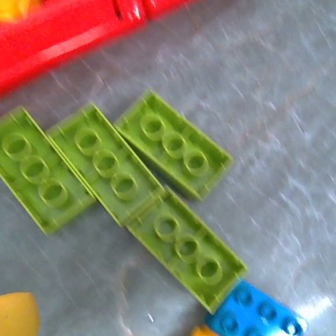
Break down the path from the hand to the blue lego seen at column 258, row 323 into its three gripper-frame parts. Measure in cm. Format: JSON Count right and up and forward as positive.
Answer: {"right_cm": 3.7, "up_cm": -7.2, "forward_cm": 5.8}
